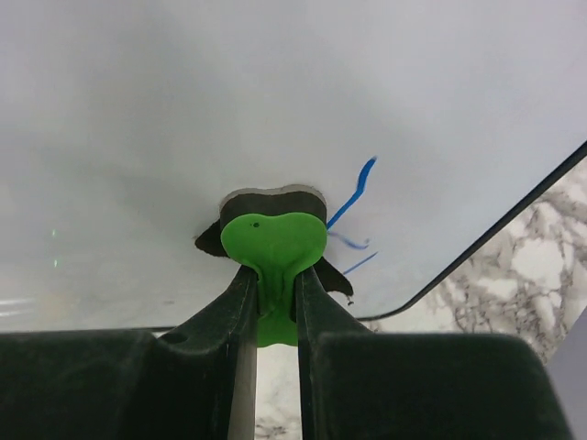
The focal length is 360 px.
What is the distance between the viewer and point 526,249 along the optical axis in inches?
11.35

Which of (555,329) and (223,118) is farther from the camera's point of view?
(555,329)

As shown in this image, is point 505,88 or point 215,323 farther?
point 505,88

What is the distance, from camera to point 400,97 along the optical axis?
10.8cm

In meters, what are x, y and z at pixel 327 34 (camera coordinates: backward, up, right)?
(-0.087, 0.046, 0.008)

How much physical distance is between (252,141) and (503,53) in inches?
3.04

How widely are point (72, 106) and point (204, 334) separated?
0.068 m

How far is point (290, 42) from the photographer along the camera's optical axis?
0.288 ft

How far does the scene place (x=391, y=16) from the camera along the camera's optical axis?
8.6cm

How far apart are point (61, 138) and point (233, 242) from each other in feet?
0.188

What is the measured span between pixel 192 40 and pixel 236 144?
0.110 feet

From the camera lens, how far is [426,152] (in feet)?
0.426

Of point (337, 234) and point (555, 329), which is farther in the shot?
point (555, 329)

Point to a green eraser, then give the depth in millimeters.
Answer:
(275, 240), 119 millimeters

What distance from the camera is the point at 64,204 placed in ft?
0.394

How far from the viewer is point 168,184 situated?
12.1 cm

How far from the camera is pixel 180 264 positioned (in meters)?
0.161

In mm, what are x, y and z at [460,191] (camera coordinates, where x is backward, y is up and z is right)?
(-154, 13, 71)
